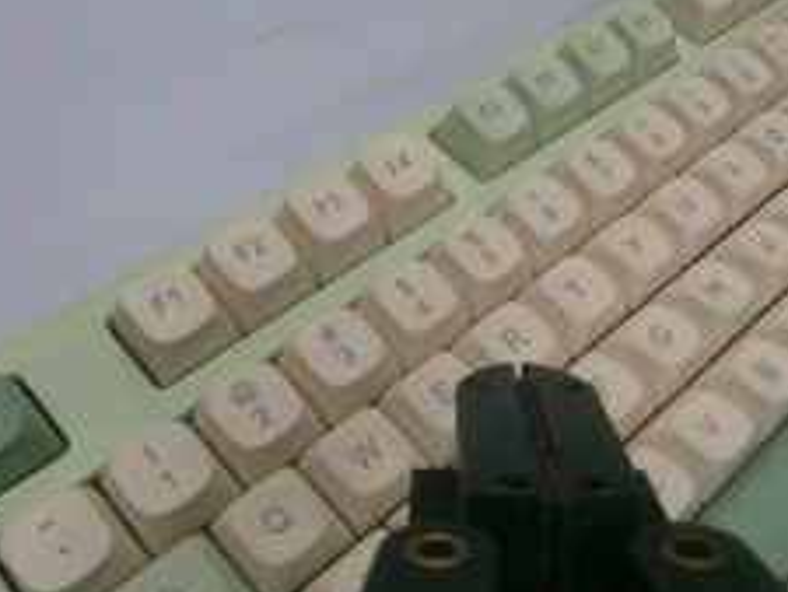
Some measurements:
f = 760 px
Q: Not the length, the width: how wide is the key at pixel (281,530)? Use cm. Answer in a sentence.
A: The width across the key at pixel (281,530) works out to 1.7cm.
Q: Do you think the keyboard or the green space bar is closer to the camera? Answer in a sentence.
A: When the keyboard and the green space bar are compared by distance to the camera, the closer is the green space bar.
Q: At what distance from the camera does the key at pixel (281,530) appear? Use cm. Answer in a sentence.
A: The depth of the key at pixel (281,530) is 12.6cm.
